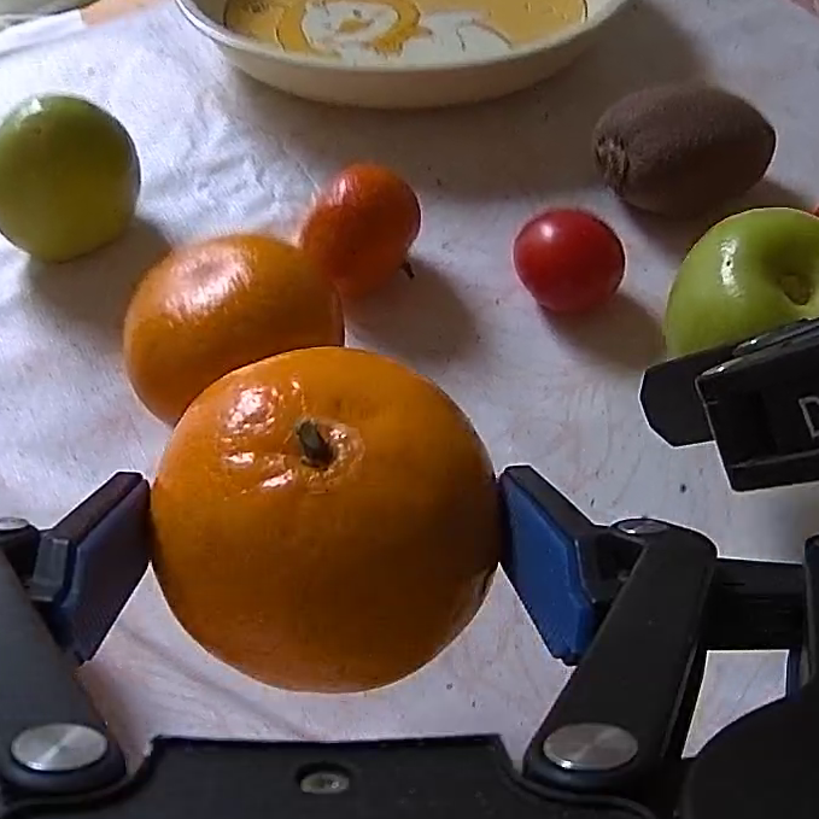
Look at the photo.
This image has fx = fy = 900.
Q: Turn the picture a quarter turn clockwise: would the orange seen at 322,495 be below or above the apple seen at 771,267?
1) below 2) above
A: 2
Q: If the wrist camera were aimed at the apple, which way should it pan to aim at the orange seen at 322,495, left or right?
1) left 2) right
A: 1
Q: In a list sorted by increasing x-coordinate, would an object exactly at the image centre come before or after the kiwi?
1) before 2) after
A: 1
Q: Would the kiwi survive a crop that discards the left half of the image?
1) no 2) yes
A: 2
